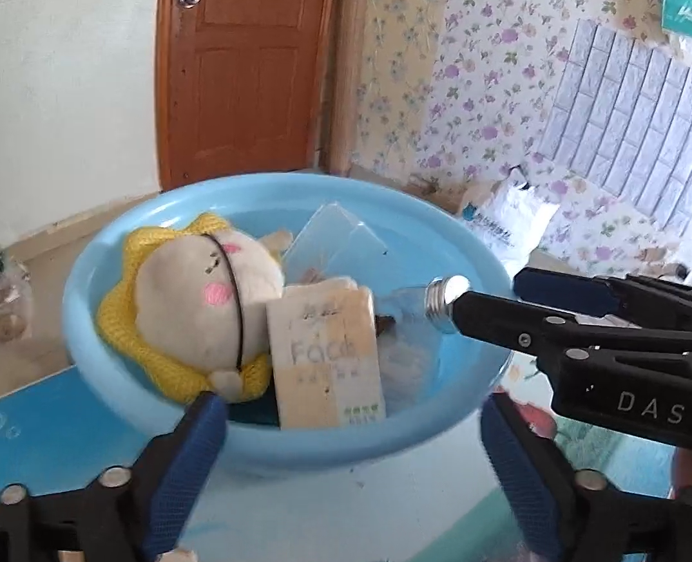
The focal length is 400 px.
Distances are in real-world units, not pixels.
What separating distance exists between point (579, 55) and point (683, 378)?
151.4cm

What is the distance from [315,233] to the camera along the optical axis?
234 mm

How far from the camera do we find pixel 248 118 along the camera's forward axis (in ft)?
5.46

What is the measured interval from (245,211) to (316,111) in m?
1.83

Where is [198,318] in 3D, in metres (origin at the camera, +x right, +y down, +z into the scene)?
(-0.066, 0.017, 0.167)

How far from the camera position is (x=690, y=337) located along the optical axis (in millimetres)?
95

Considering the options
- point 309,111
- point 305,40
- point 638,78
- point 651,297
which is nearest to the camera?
point 651,297

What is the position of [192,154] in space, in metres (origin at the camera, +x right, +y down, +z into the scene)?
(-0.659, -0.544, 1.555)

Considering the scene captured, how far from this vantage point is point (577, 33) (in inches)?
41.19

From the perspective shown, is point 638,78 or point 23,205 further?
point 23,205

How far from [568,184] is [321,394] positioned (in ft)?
4.91

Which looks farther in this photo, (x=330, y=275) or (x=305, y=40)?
(x=305, y=40)

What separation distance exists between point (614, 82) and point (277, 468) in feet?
5.04

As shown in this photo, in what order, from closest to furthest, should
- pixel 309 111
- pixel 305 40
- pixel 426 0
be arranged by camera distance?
1. pixel 426 0
2. pixel 305 40
3. pixel 309 111

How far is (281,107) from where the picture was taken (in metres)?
1.76

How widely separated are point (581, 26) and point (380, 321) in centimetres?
148.8

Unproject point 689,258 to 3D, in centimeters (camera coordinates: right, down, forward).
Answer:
(125.7, -9.4, 104.9)

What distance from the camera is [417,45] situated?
59.53 inches

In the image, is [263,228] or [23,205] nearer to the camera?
[263,228]

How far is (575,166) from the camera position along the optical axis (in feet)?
4.17

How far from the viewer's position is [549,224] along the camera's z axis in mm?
1430

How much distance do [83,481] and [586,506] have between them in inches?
9.56

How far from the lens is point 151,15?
1085mm
